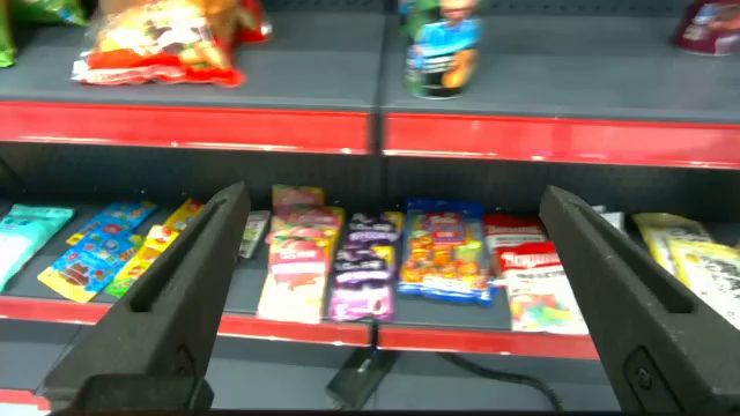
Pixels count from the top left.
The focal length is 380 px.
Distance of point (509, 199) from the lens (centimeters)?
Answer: 82 cm
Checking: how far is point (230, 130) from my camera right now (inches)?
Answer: 15 in
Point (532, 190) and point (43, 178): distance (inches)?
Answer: 44 in
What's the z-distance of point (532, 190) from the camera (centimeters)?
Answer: 80 cm
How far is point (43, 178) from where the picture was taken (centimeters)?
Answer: 88 cm
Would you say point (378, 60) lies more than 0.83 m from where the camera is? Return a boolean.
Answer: False
